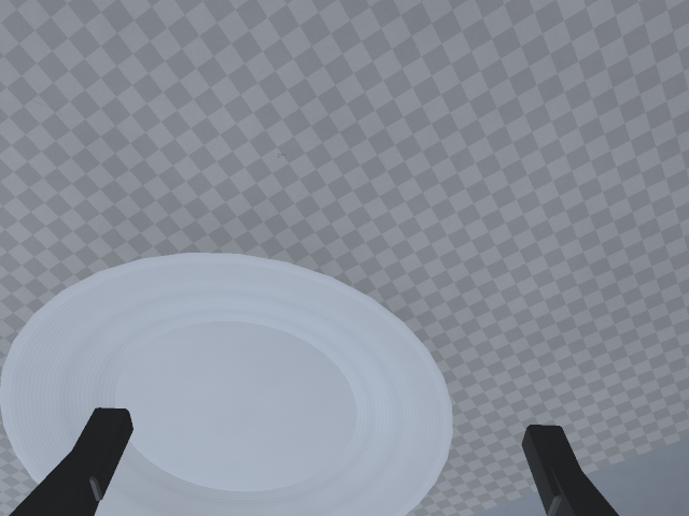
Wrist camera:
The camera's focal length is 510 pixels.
* **measured depth of the plate at <231, 390>:** 27.3 cm
* **depth at the spot at <144, 474>:** 30.2 cm
* **measured depth of the spot at <156, 99>:** 19.9 cm
* **spatial distance the spot at <410, 186> to the plate at <231, 390>:** 14.5 cm
* **the spot at <156, 99> → the spot at <486, 477> length:** 28.5 cm
* **the spot at <410, 186> distance from viewpoint:** 22.1 cm
